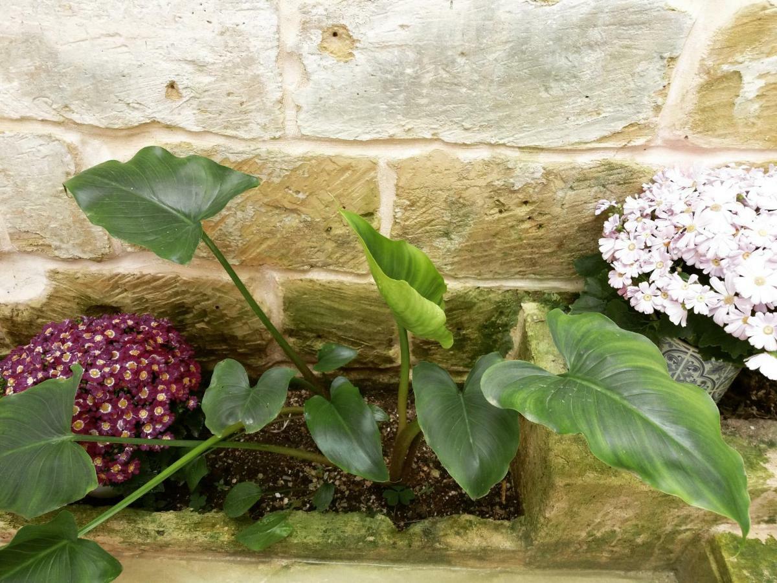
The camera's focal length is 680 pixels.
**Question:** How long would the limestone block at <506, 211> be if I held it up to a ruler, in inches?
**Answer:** About 13.4 inches, I think.

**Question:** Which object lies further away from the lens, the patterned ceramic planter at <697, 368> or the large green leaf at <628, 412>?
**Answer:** The more distant is the patterned ceramic planter.

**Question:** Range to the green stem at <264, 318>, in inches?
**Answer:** Looks like 35.3 inches.

